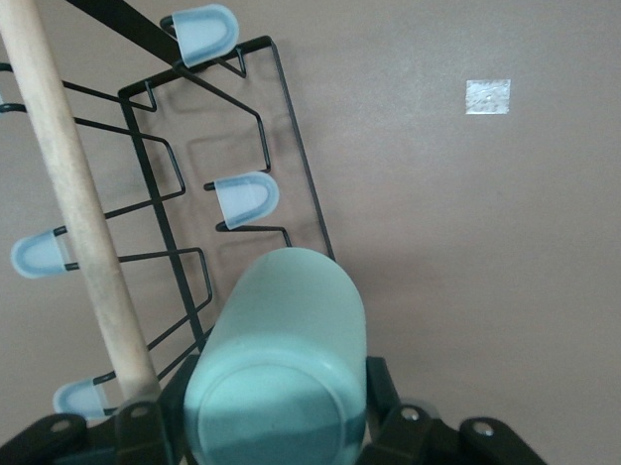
Q: Distance of the pale green cup at [281, 373] from the lens?
A: ~114 millimetres
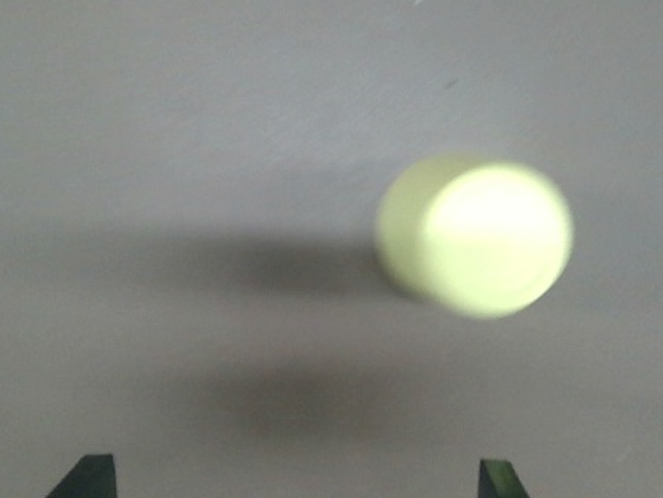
Q: Distance of the spot at pixel [344, 357] from the lens?
A: ~314 millimetres
